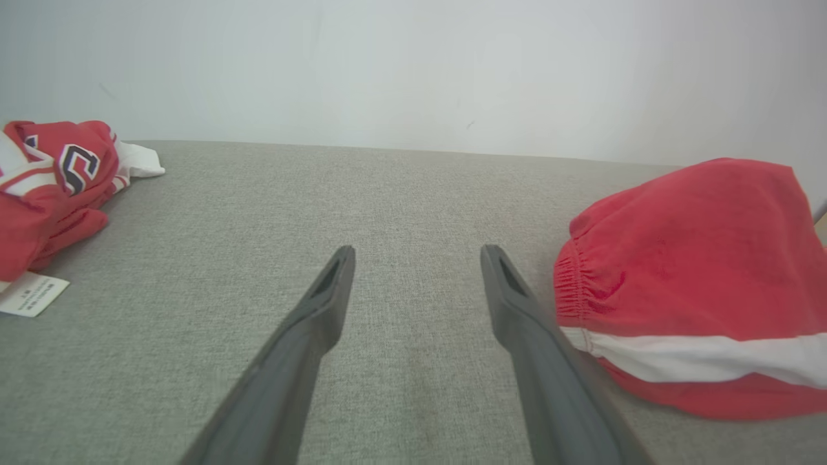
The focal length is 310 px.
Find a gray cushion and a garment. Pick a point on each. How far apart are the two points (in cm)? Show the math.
Gray cushion: at (125, 363), depth: about 14.9 cm
Garment: at (690, 267), depth: about 16.1 cm
Offset in the image plane: about 29.8 cm
Depth offset = 16.1 - 14.9 = 1.2 cm
Distance = sqrt(offset in the image plane^2 + depth offset^2) = sqrt(29.8^2 + 1.2^2) = 29.8 cm
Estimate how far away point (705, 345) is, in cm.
14.5
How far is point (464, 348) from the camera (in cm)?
17.9
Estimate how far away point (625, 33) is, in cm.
53.9
